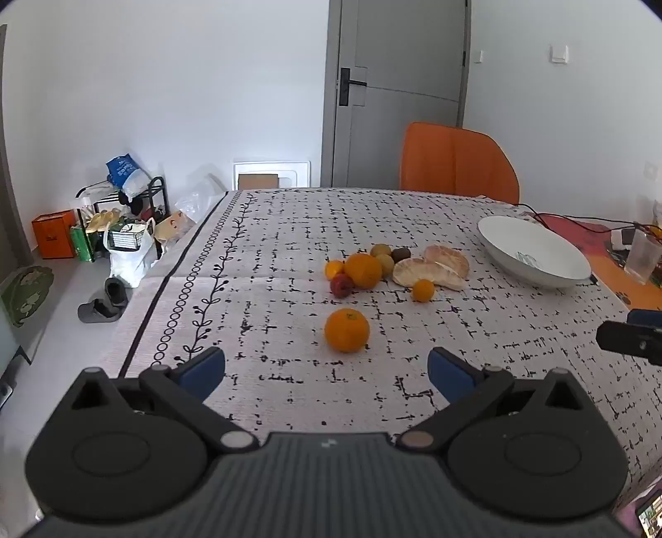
Seen from the camera, the small tangerine at (334, 268) lies at a depth of 34 cm.
Weighing the kumquat-sized orange fruit at (423, 290) against the point at (132, 55) for camera distance, the nearer is the kumquat-sized orange fruit at (423, 290).
In camera coordinates, the point at (296, 337) has a depth of 27 cm.
The depth at the point at (252, 170) is 173 cm.
When the point at (448, 268) and the point at (224, 28) are compared by camera distance, the farther is the point at (224, 28).
From where the picture was taken, the point at (65, 325) is about 119 cm away.
